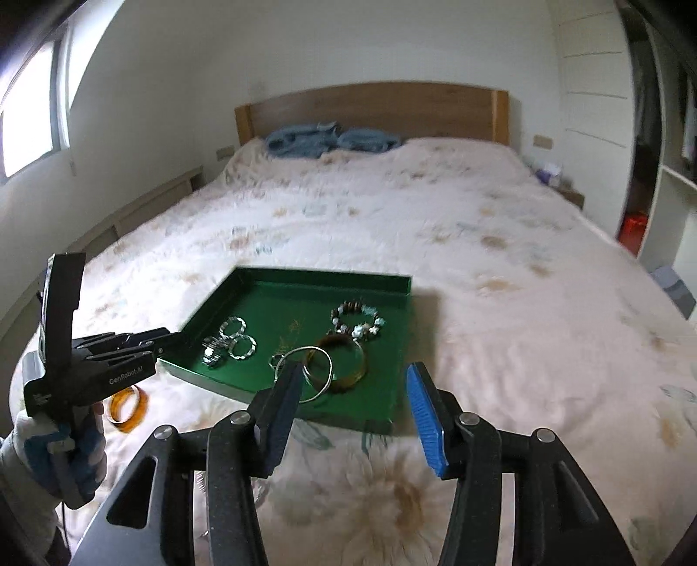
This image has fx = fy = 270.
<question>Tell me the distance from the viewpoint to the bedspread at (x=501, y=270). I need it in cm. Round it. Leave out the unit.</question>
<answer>41</answer>
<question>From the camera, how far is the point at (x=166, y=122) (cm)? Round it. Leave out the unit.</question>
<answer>126</answer>
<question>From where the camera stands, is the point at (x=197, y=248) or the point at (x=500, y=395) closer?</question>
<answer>point at (x=500, y=395)</answer>
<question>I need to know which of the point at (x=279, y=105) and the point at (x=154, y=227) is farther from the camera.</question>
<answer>point at (x=279, y=105)</answer>
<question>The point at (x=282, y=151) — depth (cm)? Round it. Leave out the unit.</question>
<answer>130</answer>
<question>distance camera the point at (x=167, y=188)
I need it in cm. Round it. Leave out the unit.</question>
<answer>146</answer>
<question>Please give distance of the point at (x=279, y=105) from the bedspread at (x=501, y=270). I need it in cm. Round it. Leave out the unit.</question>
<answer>178</answer>
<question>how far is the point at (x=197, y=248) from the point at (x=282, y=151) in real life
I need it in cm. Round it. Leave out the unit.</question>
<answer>97</answer>
